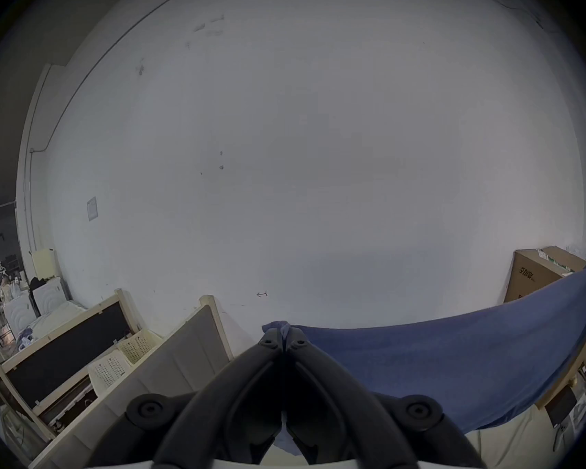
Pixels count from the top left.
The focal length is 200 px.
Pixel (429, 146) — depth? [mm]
approximately 557 mm
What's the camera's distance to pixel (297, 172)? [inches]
approximately 26.4 in
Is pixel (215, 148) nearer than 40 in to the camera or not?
yep
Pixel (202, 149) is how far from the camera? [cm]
approximately 70.8 cm
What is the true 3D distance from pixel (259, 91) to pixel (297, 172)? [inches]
approximately 14.5 in
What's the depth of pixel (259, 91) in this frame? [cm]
approximately 62.1 cm
